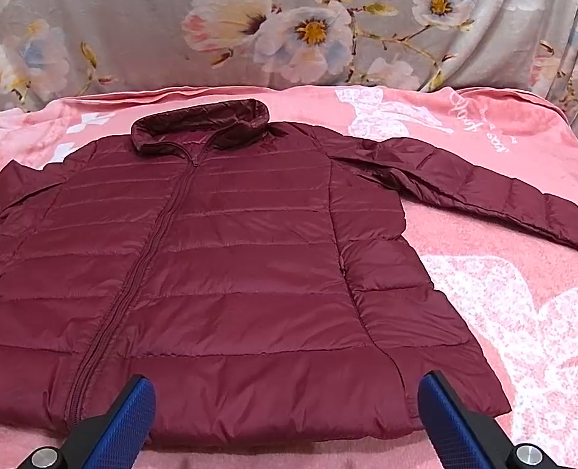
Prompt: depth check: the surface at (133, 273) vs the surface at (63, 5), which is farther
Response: The surface at (63, 5)

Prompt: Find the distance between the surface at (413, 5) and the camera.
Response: 69.4 cm

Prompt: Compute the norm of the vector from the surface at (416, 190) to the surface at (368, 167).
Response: 7.3 cm

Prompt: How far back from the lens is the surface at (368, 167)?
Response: 49.6 cm

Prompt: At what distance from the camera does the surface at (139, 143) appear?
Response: 58.1 cm

